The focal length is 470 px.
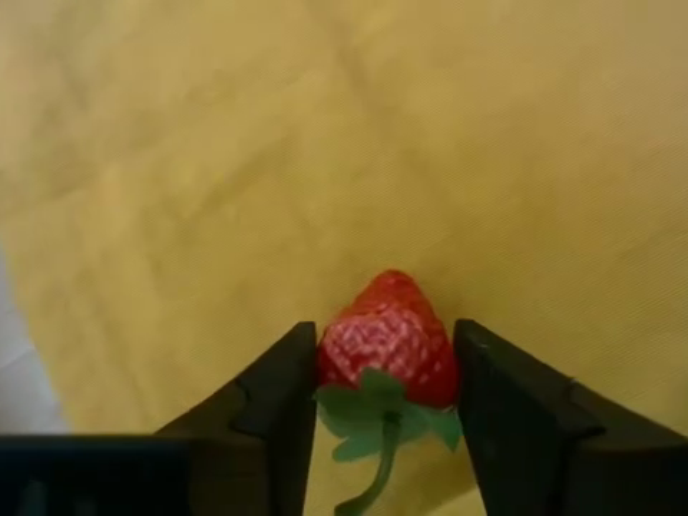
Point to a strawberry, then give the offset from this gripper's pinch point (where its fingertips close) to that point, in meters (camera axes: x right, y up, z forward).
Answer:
(387, 344), offset (0.001, 0.003, -0.020)

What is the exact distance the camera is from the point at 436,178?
119mm

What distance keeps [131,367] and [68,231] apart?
0.044 metres

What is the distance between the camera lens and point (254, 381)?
0.073 m

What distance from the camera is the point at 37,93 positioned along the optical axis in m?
0.137

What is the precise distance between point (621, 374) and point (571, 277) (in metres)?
0.025

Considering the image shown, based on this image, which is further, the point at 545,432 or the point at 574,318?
the point at 574,318

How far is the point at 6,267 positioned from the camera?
0.437 feet

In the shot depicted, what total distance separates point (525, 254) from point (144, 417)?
108mm

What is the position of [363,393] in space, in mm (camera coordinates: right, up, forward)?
(4, -26, 88)

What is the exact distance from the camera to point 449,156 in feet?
0.392

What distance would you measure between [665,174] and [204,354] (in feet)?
0.405

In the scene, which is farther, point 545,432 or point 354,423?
point 354,423

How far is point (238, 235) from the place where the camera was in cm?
12.5

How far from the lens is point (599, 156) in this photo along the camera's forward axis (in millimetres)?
115

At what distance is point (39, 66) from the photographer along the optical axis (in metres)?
0.138

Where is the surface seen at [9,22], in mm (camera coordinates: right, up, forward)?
(-105, 74, 141)

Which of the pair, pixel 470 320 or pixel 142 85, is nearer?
pixel 470 320
